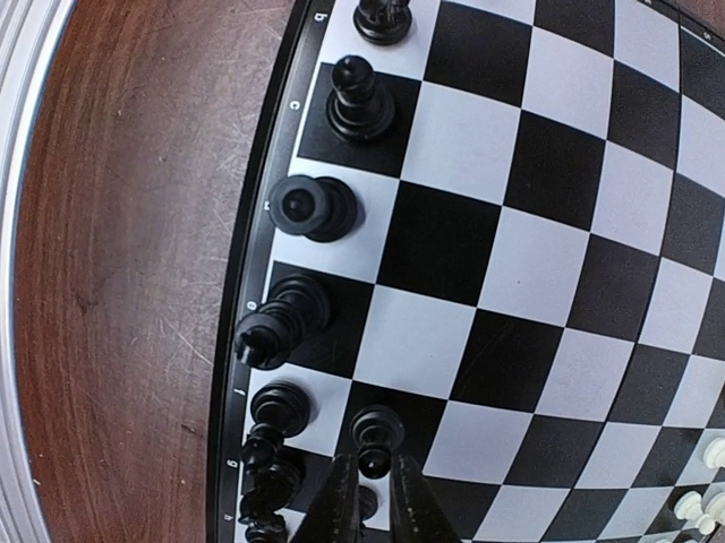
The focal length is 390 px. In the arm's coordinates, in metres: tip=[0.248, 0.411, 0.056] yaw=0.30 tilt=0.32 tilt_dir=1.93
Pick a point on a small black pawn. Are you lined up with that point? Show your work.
Small black pawn: at (378, 432)
Spot straight below the gripper: (375, 426)
Offset right in the image ≈ 0.001 m
Offset up in the image ≈ 0.009 m
Image right, in the arm's axes = (cos(yaw), sin(yaw)) = (cos(0.30), sin(0.30)) = (0.955, 0.296)
Image up, in the arm's axes = (-sin(yaw), cos(yaw)) = (-0.296, 0.955)
Move = offset right × image right + offset up × image up = 0.001 × (0.955, 0.296) + 0.009 × (-0.296, 0.955) = (-0.002, 0.009) m
Target = tip + move = (0.248, 0.411) + (-0.002, 0.009) = (0.246, 0.420) m
Length of the move = √((-0.002)² + 0.009²) = 0.009 m
Lined up (within 0.02 m)? 0.009 < 0.02, so yes
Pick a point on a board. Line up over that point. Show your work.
Board: at (525, 283)
Spot straight below the gripper: (375, 426)
Offset right in the image ≈ 0.046 m
Offset up in the image ≈ 0.047 m
Image right, in the arm's axes = (cos(yaw), sin(yaw)) = (cos(0.30), sin(0.30)) = (0.955, 0.296)
Image up, in the arm's axes = (-sin(yaw), cos(yaw)) = (-0.296, 0.955)
Move = offset right × image right + offset up × image up = 0.046 × (0.955, 0.296) + 0.047 × (-0.296, 0.955) = (0.030, 0.059) m
Target = tip + move = (0.248, 0.411) + (0.030, 0.059) = (0.278, 0.470) m
Length of the move = √(0.030² + 0.059²) = 0.066 m
Lined up to begin with (within 0.02 m)? 0.066 ≥ 0.02, so no
